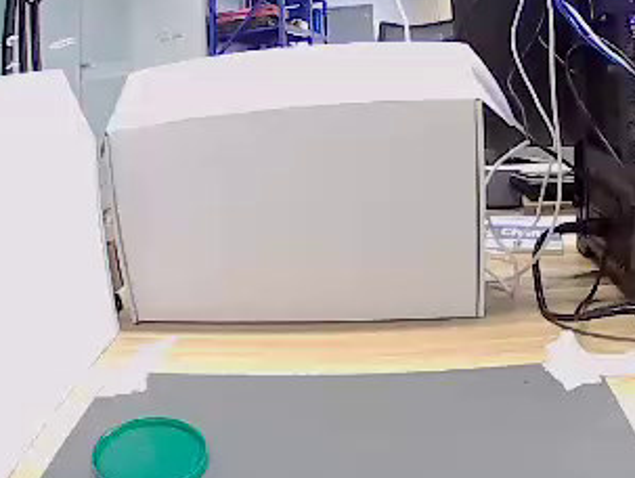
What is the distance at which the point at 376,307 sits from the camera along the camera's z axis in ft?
1.74

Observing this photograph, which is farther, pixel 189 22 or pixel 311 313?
pixel 189 22

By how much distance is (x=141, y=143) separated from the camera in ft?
1.69

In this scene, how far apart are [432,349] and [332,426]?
129 millimetres

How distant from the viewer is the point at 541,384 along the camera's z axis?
393 millimetres

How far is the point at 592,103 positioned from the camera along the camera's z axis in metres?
0.54

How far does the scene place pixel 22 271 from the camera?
389mm

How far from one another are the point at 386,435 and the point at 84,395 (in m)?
0.25

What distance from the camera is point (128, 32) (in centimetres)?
398.8

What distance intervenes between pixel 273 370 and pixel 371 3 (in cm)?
483.9

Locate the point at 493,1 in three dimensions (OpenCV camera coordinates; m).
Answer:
(0.181, -0.260, 0.572)

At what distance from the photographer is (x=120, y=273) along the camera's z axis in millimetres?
596

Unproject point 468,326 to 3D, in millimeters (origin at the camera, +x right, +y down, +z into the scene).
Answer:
(129, 75, 501)

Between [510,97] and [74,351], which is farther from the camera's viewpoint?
[510,97]

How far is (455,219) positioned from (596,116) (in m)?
0.20

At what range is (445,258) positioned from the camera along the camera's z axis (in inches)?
19.99

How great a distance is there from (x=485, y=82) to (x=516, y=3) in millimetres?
147

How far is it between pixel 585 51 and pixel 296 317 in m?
0.39

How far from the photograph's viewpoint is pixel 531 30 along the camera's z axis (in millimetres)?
560

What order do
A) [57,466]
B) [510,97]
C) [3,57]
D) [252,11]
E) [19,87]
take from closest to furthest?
[57,466]
[19,87]
[510,97]
[3,57]
[252,11]

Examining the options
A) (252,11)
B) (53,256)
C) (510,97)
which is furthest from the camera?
(252,11)

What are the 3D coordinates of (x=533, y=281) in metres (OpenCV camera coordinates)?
(0.217, 0.043, 0.578)

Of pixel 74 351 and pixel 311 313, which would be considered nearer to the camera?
pixel 74 351
